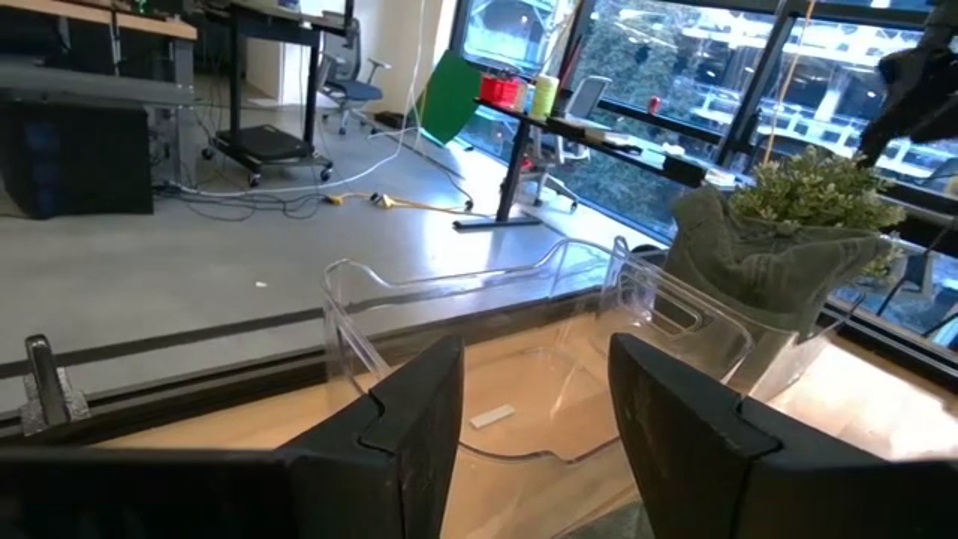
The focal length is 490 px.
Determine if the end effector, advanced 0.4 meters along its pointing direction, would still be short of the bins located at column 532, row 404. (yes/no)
No
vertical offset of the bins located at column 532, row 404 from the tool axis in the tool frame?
Down: 0.169 meters
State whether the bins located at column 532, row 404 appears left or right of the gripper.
Right
